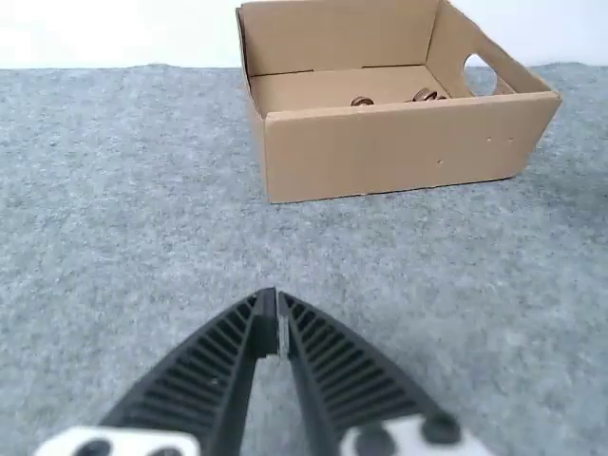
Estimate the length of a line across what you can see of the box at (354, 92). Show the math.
Physical size ≈ 21.8 cm
Edges: (252, 104), (532, 73)
Size in pixels = √((532 - 252)² + (104 - 73)²) = 282 px
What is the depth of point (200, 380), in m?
0.093
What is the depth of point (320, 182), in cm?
28.4
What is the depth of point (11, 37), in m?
0.397
